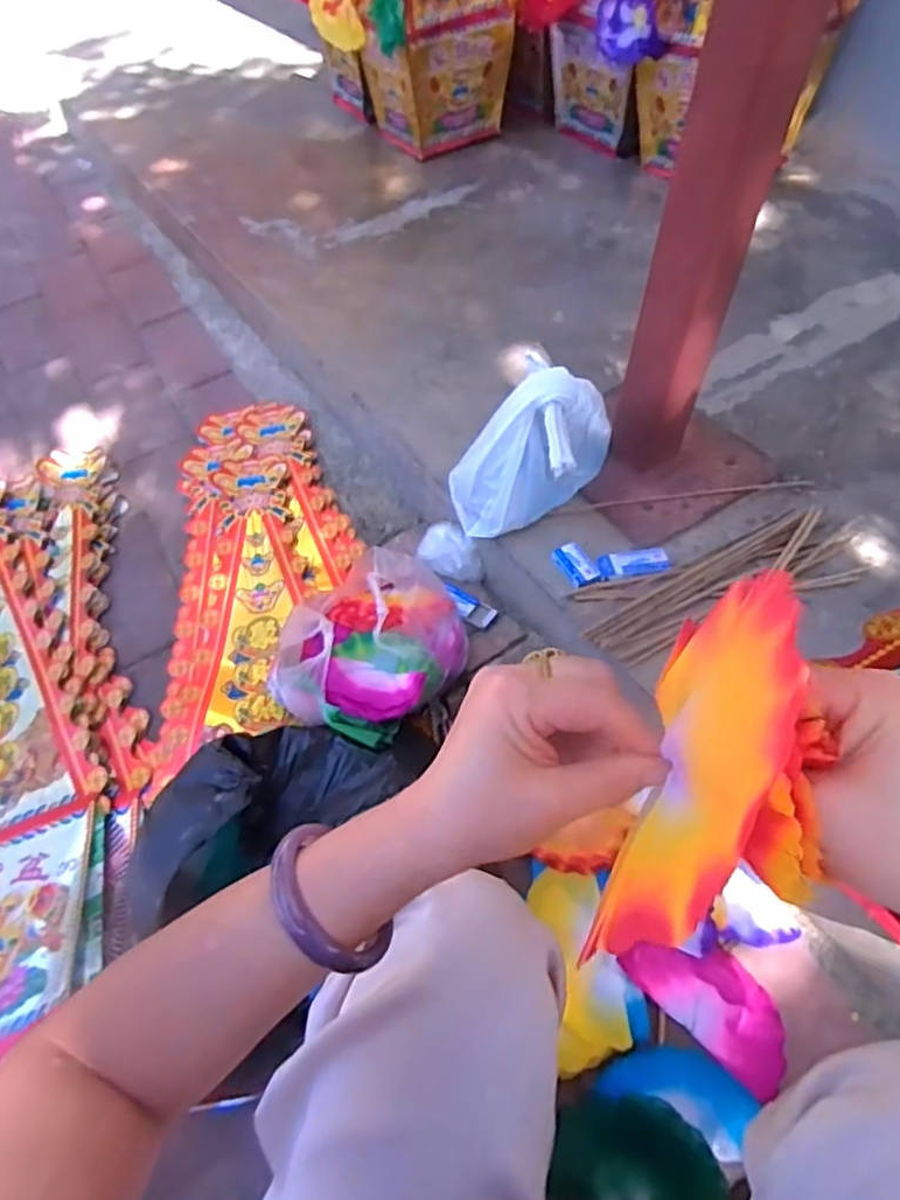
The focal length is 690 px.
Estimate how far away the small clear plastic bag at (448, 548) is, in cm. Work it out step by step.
Endpoints: (415, 554), (479, 554)
Actual size ~ 10.1 cm
Size in pixels = 479 - 415 = 64 px
Distance from the camera = focal length * actual size / size in pixels = 690 * 10.1 / 64 = 108.9 cm
